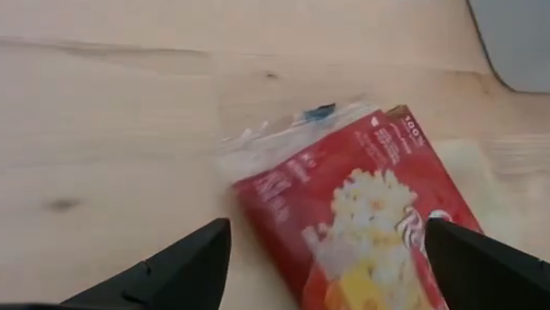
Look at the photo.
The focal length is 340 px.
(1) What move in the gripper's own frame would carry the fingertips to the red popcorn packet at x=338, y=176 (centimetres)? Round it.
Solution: Right: 1 centimeter; up: 0 centimeters; forward: 4 centimeters
